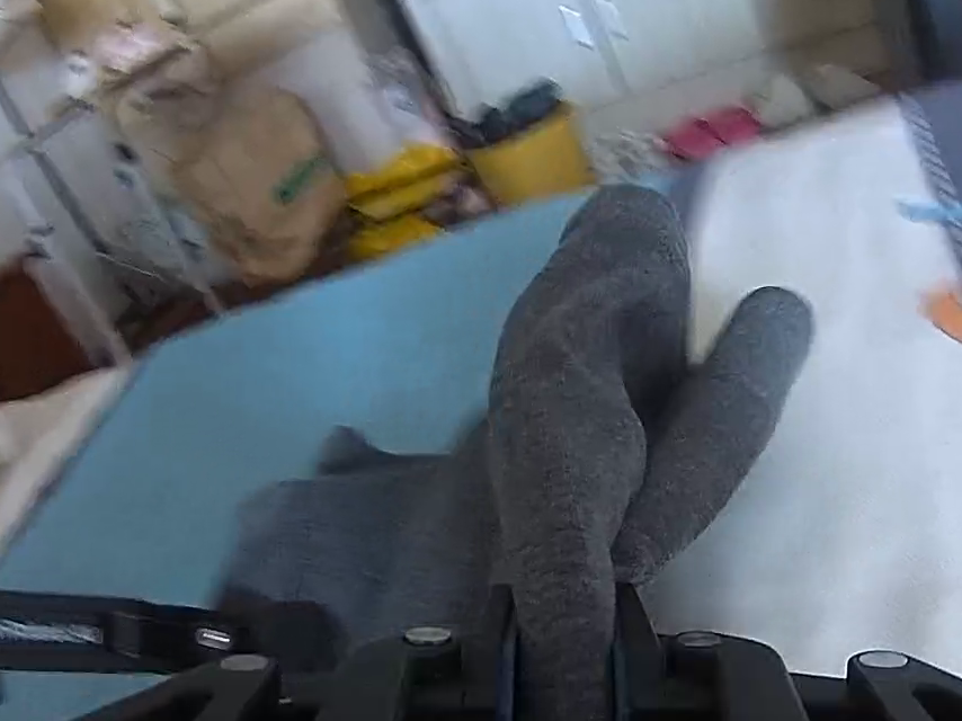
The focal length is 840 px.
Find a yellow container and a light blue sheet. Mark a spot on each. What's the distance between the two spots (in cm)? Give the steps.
Yellow container: at (540, 163), depth: about 150.2 cm
Light blue sheet: at (389, 347), depth: about 48.6 cm
Offset in the image plane: about 42.7 cm
Depth offset = 150.2 - 48.6 = 101.6 cm
Straight-line distance = sqrt(offset in the image plane^2 + depth offset^2) = sqrt(42.7^2 + 101.6^2) = 110.2 cm
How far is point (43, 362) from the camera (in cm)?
132.2
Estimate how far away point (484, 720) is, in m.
0.091
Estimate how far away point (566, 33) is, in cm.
170.0
